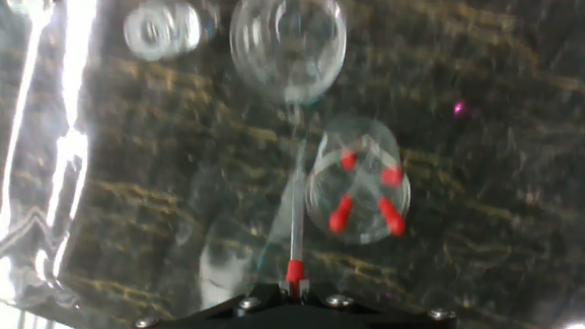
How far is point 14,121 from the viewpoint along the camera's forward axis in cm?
50.7

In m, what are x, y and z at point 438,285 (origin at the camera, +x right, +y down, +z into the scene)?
(0.165, 0.137, 0.515)

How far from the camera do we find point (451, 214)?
0.48m

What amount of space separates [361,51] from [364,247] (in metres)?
0.21

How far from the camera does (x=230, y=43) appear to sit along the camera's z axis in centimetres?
44.1

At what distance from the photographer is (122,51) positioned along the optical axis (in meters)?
0.46

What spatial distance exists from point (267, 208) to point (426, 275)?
19.4 cm

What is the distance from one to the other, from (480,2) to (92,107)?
1.286ft

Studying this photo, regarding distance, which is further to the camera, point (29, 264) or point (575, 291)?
point (29, 264)

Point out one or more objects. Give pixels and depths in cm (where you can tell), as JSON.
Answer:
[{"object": "dropper", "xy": [296, 220], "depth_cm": 50.1}, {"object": "empty beaker", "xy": [286, 36]}, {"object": "rack beaker", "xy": [361, 183]}, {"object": "ribbed vial", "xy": [159, 29], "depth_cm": 37.5}]

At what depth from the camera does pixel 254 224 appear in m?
0.52

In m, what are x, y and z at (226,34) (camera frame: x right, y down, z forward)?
(-0.063, -0.124, 0.438)

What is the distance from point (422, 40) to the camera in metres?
0.41

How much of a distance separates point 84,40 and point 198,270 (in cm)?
28.2

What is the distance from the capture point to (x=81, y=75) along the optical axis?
475 millimetres

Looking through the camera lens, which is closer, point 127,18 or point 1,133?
point 127,18

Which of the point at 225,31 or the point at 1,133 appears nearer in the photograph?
the point at 225,31

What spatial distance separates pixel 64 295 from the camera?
1.962ft
